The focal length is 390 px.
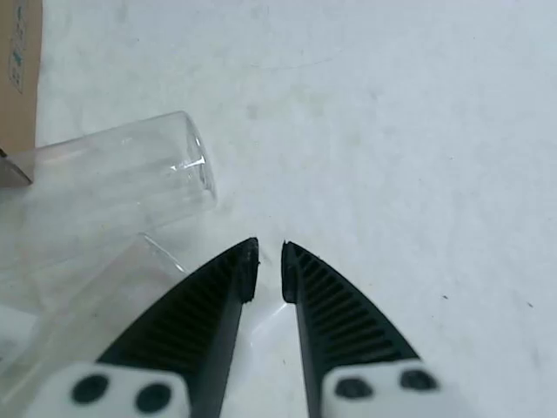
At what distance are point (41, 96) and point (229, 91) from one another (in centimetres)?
9.3

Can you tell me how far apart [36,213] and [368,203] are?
15.5cm

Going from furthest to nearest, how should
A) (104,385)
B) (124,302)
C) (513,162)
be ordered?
(513,162)
(124,302)
(104,385)

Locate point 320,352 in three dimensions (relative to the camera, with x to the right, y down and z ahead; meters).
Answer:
(0.008, 0.032, 0.089)

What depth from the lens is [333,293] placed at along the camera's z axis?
4.40 inches

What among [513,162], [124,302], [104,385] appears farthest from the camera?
[513,162]

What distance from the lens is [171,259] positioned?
175 millimetres

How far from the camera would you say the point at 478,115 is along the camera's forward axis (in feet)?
0.801

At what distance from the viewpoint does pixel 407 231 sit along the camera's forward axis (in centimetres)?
20.3

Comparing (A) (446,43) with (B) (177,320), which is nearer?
(B) (177,320)

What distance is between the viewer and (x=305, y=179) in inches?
7.99

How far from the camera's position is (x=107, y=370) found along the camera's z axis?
0.244 feet

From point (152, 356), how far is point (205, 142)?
0.447 feet

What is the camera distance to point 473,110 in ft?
0.804

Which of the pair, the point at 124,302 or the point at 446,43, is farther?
the point at 446,43

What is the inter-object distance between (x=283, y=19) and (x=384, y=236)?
0.150m

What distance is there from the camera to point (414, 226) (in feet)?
0.671

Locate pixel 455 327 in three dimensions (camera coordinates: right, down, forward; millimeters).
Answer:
(81, 57, 188)

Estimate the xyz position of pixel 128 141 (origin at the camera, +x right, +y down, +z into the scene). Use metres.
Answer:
(-0.078, -0.033, 0.193)

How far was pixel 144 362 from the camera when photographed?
81mm

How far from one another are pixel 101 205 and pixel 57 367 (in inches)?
2.68

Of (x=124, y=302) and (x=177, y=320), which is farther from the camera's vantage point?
(x=124, y=302)

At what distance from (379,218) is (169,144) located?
113mm
